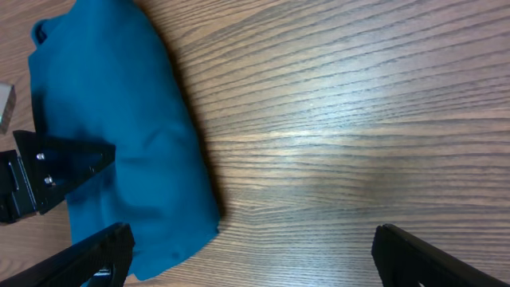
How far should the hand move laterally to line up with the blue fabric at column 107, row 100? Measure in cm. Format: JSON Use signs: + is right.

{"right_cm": -14.7}

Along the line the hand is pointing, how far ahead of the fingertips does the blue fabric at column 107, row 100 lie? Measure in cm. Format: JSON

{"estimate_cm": 17.8}

